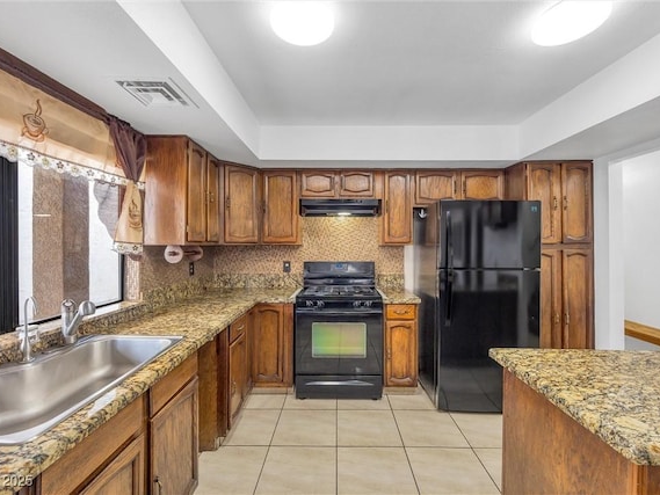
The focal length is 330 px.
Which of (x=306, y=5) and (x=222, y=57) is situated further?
(x=222, y=57)

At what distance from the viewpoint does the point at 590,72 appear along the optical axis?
2.01 meters

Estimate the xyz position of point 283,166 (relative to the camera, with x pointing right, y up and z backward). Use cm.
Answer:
(-45, 79, -322)

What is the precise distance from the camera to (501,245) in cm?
266

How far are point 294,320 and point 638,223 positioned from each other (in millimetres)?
4346

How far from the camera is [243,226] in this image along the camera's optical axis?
317cm

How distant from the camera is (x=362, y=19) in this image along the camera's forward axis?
156 cm

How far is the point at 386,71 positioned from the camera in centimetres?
202

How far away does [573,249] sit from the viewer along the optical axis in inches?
116

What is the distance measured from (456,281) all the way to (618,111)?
58.6 inches

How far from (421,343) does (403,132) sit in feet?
6.51

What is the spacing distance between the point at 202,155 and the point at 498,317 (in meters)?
2.73

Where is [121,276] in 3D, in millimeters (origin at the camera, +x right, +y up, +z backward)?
(-1469, -204, -2362)

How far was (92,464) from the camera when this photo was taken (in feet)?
3.20

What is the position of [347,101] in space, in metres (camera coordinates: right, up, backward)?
(0.13, 1.09, -2.45)

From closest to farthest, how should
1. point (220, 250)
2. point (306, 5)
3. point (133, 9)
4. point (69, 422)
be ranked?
point (69, 422) < point (133, 9) < point (306, 5) < point (220, 250)

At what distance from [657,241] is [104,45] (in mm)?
5290

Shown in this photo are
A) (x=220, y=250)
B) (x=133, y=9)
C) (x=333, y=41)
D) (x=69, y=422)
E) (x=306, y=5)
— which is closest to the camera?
(x=69, y=422)

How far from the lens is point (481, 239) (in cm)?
266

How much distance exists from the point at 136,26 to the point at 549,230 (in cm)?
326

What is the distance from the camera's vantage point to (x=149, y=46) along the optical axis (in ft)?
4.13

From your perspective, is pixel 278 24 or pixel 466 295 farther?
pixel 466 295

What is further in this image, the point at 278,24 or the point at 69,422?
the point at 278,24
